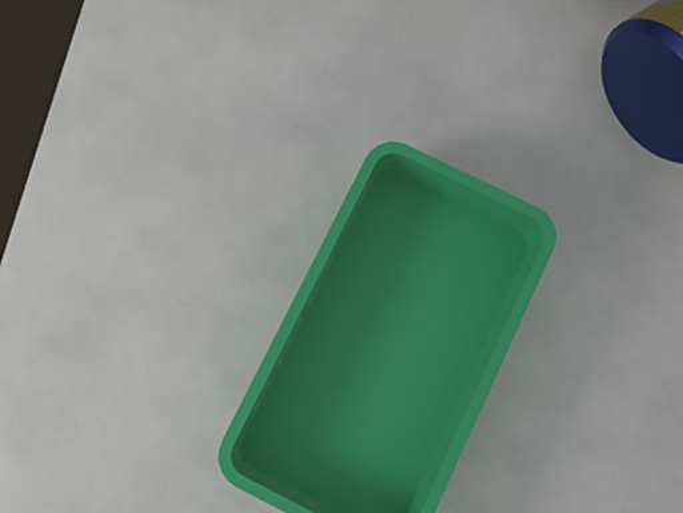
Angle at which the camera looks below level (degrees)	81
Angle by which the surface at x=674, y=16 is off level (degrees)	37
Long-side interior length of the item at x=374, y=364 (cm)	15.6
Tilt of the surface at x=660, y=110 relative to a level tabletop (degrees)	90
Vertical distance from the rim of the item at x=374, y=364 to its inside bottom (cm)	2.8
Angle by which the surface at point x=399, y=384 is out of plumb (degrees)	90
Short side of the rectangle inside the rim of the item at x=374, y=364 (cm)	8.3
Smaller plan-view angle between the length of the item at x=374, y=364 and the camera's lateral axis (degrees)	64
